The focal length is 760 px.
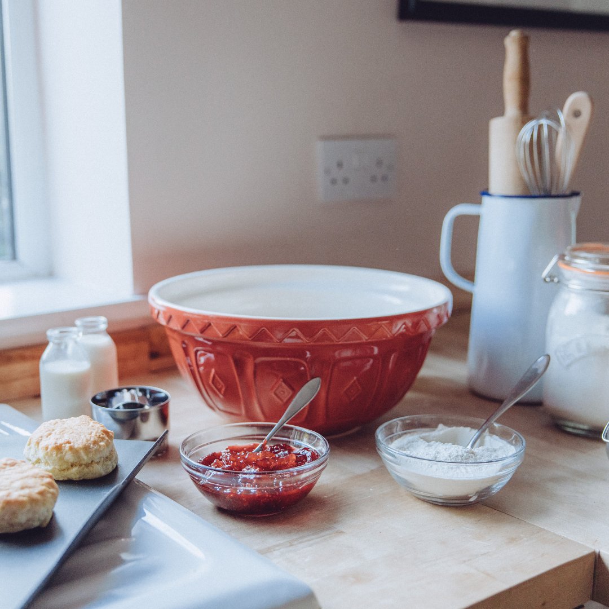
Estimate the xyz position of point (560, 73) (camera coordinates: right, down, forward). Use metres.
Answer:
(0.52, -0.47, 1.56)

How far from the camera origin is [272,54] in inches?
45.8

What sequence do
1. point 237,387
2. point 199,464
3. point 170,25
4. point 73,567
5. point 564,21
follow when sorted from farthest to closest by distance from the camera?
point 564,21 > point 170,25 > point 237,387 > point 199,464 > point 73,567

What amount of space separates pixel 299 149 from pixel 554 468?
665 mm

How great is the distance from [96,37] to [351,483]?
2.34 ft

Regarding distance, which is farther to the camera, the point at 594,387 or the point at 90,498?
the point at 594,387

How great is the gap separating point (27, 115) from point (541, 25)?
3.14 ft

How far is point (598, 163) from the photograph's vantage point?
5.48ft

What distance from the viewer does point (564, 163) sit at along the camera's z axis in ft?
3.10

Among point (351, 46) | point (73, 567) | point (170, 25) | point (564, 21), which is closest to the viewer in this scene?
point (73, 567)

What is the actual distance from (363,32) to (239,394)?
715mm

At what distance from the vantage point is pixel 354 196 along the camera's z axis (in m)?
1.30

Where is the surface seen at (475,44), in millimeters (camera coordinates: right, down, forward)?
(316, -481, 1407)

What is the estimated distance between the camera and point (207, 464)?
2.29 feet

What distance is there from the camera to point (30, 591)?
483 millimetres

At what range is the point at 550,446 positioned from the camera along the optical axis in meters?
0.85

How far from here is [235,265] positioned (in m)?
1.19

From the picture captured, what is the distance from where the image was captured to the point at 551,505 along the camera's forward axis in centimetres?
71

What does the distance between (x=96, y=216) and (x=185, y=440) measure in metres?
0.52

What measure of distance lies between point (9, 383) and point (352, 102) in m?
0.70

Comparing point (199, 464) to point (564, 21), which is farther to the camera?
point (564, 21)

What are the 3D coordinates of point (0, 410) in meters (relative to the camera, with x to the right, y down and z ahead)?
(-0.34, 0.12, 0.86)

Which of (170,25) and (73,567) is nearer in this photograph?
(73,567)
